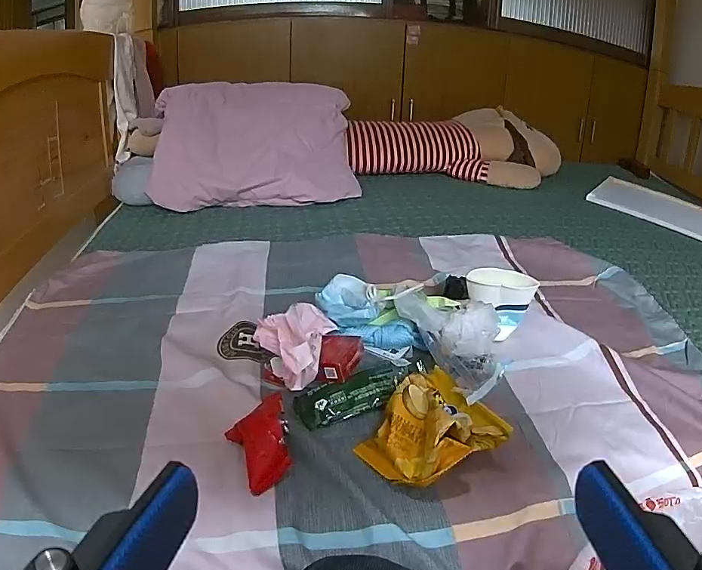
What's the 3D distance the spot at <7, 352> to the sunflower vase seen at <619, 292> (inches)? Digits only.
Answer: No sunflower vase visible
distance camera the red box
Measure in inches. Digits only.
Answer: 18.3
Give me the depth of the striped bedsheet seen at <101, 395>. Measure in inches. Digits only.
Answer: 18.3
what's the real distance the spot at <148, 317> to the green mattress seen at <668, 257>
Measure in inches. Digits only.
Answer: 40.6
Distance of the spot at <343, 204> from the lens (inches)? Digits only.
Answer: 40.9
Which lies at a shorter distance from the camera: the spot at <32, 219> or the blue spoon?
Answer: Not found
